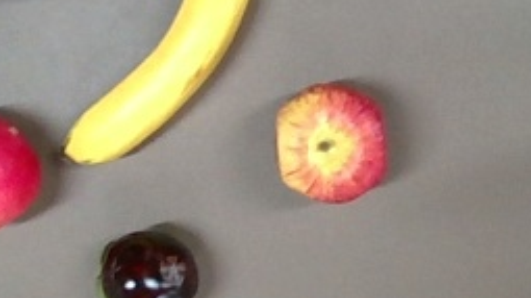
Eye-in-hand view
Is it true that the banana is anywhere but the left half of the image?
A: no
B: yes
A
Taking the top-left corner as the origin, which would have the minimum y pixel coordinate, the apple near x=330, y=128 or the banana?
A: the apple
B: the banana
B
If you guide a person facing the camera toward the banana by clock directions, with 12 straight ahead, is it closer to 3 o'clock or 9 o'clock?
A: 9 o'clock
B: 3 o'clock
B
